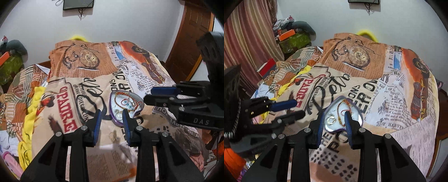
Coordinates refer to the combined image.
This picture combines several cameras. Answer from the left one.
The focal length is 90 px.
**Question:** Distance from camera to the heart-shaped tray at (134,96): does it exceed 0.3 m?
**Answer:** Nope.

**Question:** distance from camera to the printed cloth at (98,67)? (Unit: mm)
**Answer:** 473 mm.

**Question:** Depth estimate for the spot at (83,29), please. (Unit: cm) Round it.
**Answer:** 95 cm.

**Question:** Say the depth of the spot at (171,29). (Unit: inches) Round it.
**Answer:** 49 in.

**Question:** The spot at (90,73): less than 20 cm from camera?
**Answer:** Nope.

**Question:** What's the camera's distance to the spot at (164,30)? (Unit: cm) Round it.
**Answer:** 125 cm.

